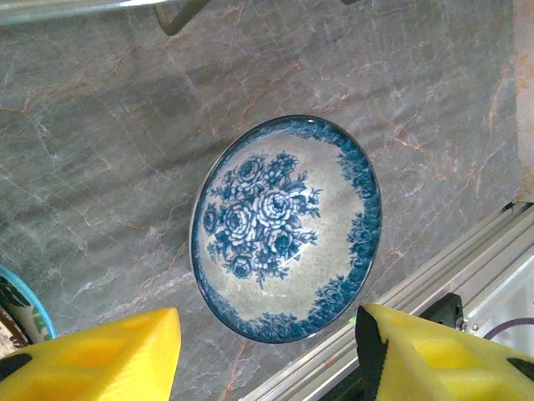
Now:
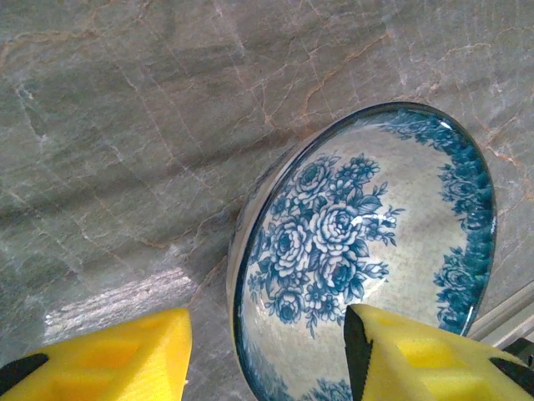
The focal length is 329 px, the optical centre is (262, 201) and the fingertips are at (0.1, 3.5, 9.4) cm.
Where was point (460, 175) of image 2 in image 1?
[350, 160]
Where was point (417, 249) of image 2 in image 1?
[335, 218]
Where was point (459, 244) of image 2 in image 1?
[360, 210]
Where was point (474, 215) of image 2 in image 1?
[365, 188]
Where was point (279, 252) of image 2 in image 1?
[231, 227]
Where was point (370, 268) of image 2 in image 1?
[303, 236]
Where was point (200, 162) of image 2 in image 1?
[167, 166]
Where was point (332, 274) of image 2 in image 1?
[274, 242]
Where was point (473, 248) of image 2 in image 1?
[368, 211]
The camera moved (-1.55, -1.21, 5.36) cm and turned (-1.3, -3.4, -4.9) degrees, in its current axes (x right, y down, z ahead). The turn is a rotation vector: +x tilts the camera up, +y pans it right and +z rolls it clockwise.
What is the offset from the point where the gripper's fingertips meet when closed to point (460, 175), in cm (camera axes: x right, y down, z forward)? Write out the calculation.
In image 1: (350, 160)
Lens distortion: small
Corrected for the turn = (350, 160) rotated by (1.3, 3.4, 4.9) degrees = (375, 160)
Parallax in x = 375 - 460 = -85 px
Pixels from centre = 375 - 262 = 113 px
Depth = (focal length · move right - pixels from centre · move ahead) / parallax = (329 · (-1.55) - 113 · 5.36) / (-85) = (-509.95 - 605.68) / (-85) = -1115.63 / (-85) = 13.1 cm
Right of the camera = (x - centre x) · depth / focal length = (460 - 262) · 13.1 / 329 = 7.9 cm
Down from the camera = (y - centre y) · depth / focal length = (175 - 201) · 13.1 / 329 = -1.0 cm
Offset = (right, down, depth) - fingertips = (7.9, -1.0, 13.1) - (0.1, 3.5, 9.4) = (7.8, -4.5, 3.7) cm
Would closing now pinch that exact spot? no
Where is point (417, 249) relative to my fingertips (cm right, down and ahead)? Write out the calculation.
In image 1: (335, 218)
Lens distortion: small
Corrected for the turn = (335, 218) rotated by (1.3, 3.4, 4.9) degrees = (354, 218)
Parallax in x = 354 - 417 = -63 px
Pixels from centre = 354 - 262 = 92 px
Depth = (focal length · move right - pixels from centre · move ahead) / parallax = (329 · (-1.55) - 92 · 5.36) / (-63) = (-509.95 - 493.12) / (-63) = -1003.07 / (-63) = 15.9 cm
Right of the camera = (x - centre x) · depth / focal length = (417 - 262) · 15.9 / 329 = 7.5 cm
Down from the camera = (y - centre y) · depth / focal length = (249 - 201) · 15.9 / 329 = 2.3 cm
Offset = (right, down, depth) - fingertips = (7.5, 2.3, 15.9) - (0.1, 3.5, 9.4) = (7.4, -1.2, 6.5) cm
Would closing now pinch that exact spot? no
